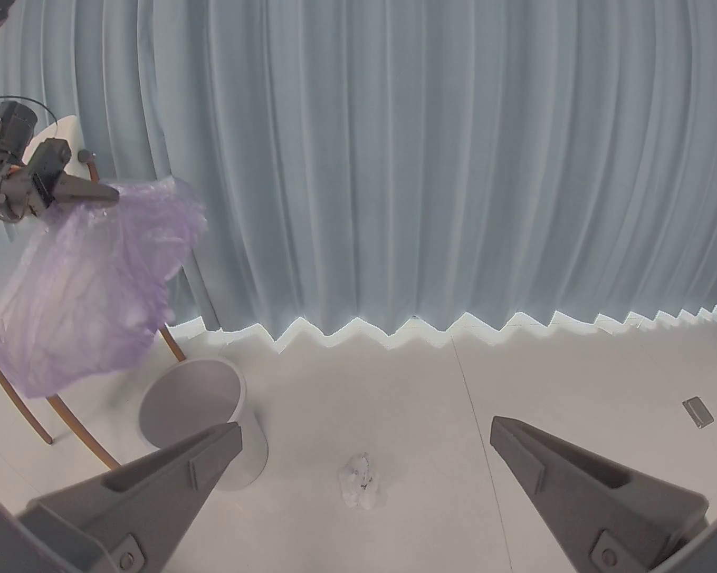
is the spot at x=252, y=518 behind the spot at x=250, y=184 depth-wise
No
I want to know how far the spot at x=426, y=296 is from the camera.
84.2 centimetres
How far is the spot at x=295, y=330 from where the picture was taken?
93.1 centimetres
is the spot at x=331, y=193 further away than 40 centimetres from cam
Yes
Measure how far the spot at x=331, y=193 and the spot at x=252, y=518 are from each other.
77.2 centimetres
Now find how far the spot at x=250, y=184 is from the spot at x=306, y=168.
16.1 centimetres
